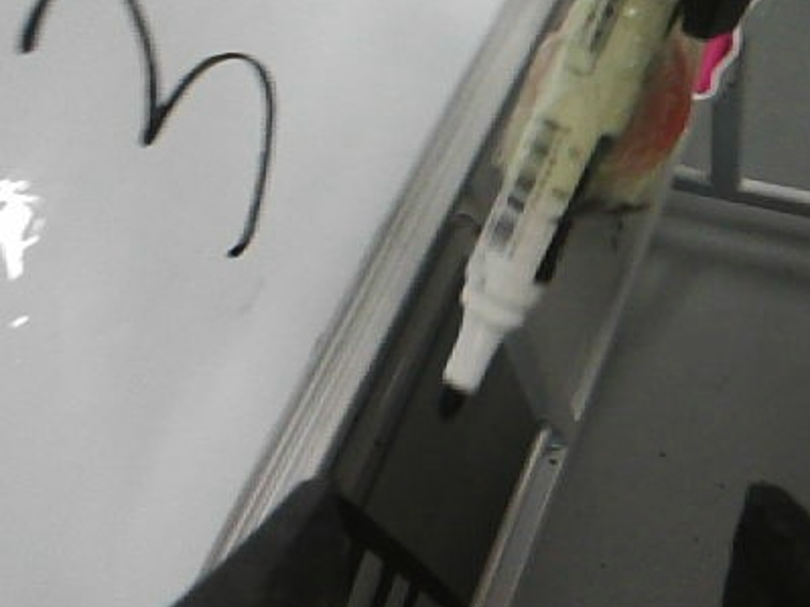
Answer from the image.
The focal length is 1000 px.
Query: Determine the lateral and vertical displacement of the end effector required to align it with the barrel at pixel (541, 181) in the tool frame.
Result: right 2 mm; up 27 mm
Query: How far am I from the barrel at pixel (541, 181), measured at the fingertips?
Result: 70 mm
